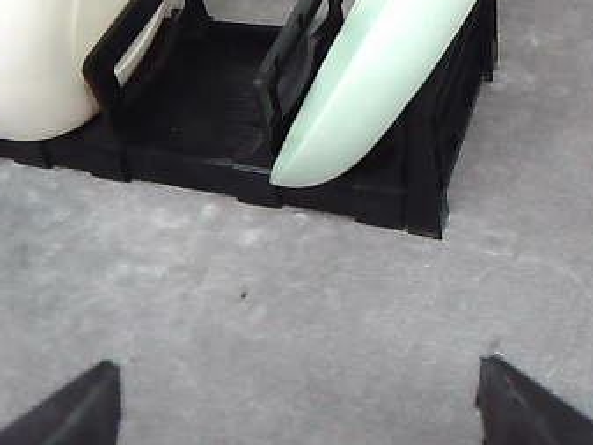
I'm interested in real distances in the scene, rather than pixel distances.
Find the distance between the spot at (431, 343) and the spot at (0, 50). ~0.212 m
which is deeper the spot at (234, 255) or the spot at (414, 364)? The spot at (234, 255)
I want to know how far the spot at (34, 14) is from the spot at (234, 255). ~0.137 m
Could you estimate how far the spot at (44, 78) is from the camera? ~0.347 m
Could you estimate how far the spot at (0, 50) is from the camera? ~0.321 m
